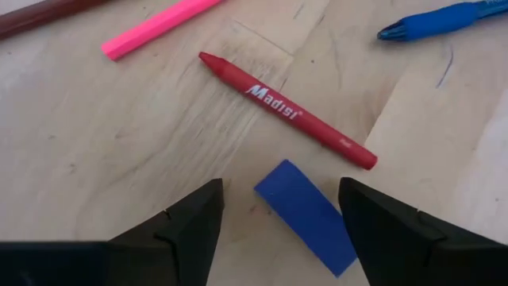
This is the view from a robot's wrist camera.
Before approaching the small blue block eraser at pixel (x=305, y=216), the arm must first move 0.4 inches right and 0.3 inches down.
To center the pink stick at pixel (x=159, y=25) on the tool axis, the gripper moves 2.0 inches left and 2.5 inches up.
The approach-axis offset between the TCP and the pink stick at pixel (x=159, y=25) is 0.8 inches.
Measured from the camera, the small blue block eraser at pixel (x=305, y=216) is 4.1 inches away.
